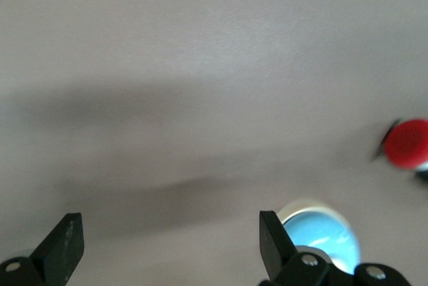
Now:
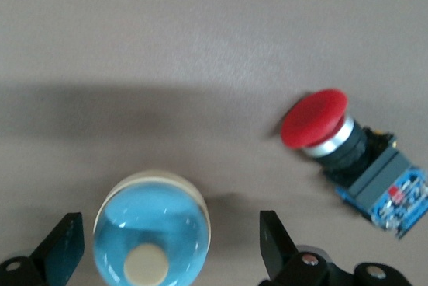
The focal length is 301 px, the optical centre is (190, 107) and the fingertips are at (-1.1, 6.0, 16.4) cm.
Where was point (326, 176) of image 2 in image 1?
[423, 177]
